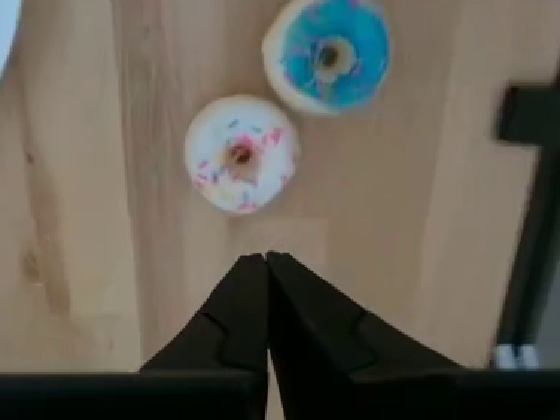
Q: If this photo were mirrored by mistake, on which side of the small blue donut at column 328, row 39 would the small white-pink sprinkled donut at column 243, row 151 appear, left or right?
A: right
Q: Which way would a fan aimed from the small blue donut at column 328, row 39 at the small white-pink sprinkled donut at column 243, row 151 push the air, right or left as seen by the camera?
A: left
